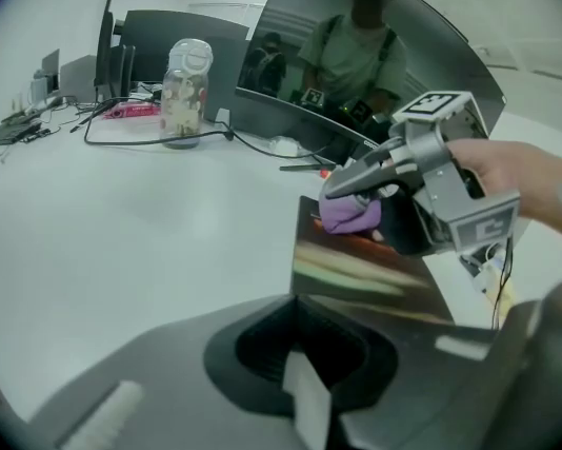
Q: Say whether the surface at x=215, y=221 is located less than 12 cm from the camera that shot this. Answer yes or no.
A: no
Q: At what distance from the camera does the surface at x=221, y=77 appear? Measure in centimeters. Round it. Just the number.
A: 31
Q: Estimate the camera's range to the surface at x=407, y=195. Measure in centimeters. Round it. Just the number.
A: 14
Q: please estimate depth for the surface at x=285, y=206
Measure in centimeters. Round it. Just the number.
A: 21
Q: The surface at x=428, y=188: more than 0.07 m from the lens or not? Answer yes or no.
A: yes
